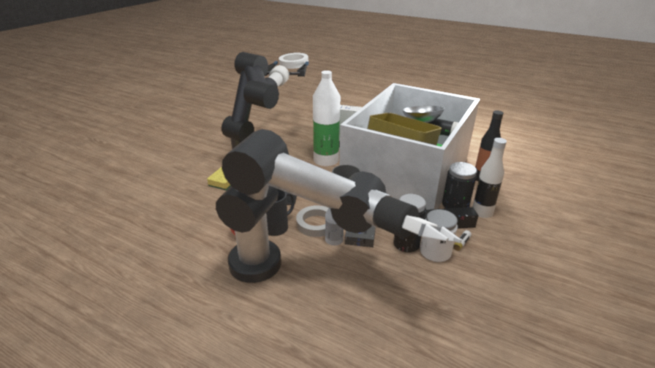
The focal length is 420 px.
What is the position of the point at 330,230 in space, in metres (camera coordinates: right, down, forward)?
(0.008, 0.118, 1.064)

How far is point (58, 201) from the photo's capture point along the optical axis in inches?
49.17

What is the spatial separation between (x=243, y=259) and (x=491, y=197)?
68.3 cm

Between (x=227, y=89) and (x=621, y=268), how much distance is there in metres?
1.714

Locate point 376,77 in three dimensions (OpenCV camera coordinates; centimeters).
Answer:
(25.6, -56.4, 221.1)

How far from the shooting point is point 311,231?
1.109 metres

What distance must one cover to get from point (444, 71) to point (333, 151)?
3.895ft

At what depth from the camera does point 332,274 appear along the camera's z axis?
1003 millimetres

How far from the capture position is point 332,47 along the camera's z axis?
268.5cm

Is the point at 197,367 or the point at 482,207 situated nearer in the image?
the point at 197,367

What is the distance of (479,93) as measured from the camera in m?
2.021

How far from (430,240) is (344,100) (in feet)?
3.522

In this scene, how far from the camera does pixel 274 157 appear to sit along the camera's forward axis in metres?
0.829

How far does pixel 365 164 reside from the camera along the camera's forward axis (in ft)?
3.984

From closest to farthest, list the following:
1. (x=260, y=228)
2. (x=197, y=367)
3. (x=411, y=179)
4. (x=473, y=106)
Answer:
(x=197, y=367) → (x=260, y=228) → (x=411, y=179) → (x=473, y=106)

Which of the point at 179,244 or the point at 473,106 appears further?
the point at 473,106

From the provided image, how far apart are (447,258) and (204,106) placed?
4.258 ft

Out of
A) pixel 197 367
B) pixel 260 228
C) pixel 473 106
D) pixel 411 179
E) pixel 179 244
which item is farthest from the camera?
pixel 473 106

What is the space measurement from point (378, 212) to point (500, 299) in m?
0.359

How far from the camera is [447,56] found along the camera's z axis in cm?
253.4

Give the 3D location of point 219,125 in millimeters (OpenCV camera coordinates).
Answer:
(-437, -239, 1700)

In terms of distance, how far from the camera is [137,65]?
2357 millimetres

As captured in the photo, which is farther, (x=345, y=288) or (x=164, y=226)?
(x=164, y=226)
